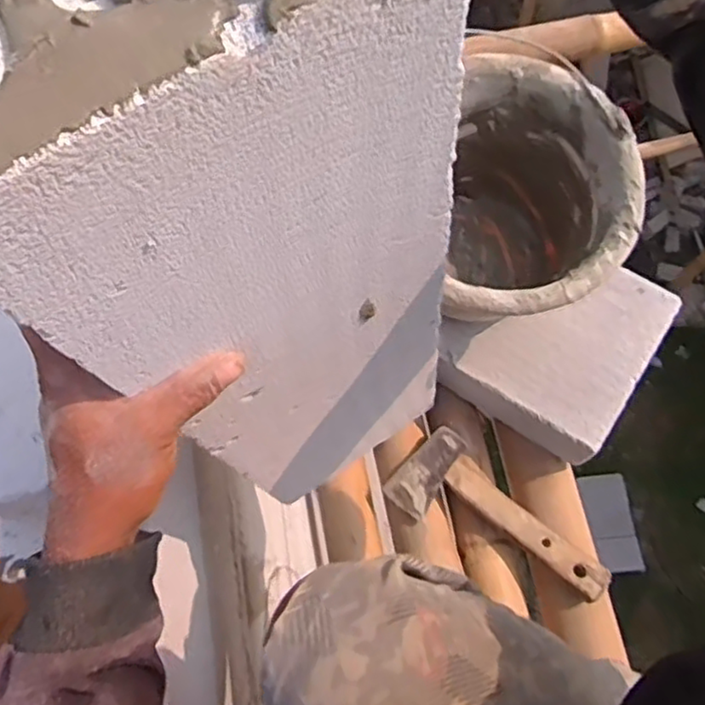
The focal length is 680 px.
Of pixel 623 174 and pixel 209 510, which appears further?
pixel 209 510

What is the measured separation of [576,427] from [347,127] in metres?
0.508

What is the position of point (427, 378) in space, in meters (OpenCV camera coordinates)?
(0.074, 0.025, 0.667)

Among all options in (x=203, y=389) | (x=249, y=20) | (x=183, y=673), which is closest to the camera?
(x=249, y=20)

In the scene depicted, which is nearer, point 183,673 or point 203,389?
point 203,389

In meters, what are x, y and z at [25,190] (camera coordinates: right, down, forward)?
(-0.095, -0.047, 0.197)

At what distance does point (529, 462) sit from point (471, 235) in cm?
26.3

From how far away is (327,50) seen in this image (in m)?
0.222

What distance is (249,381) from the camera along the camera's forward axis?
40.8 centimetres

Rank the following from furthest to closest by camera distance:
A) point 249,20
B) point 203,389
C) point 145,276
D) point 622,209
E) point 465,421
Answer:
point 465,421 → point 622,209 → point 203,389 → point 145,276 → point 249,20

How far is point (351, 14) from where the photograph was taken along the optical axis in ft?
0.707

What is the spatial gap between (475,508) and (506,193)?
13.56 inches

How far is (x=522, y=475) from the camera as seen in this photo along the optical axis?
0.767 metres

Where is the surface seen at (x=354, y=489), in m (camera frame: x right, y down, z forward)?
(0.002, 0.151, 0.754)

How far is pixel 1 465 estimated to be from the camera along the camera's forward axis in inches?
19.49

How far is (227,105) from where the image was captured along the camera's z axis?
0.217 meters

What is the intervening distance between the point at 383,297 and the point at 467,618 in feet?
0.625

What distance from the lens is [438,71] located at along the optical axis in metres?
0.266

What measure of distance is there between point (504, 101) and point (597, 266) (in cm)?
20.8

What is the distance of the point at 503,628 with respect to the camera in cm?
37.5

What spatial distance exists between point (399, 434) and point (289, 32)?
60.9 centimetres

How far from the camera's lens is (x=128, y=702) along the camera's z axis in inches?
13.02

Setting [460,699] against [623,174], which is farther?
[623,174]
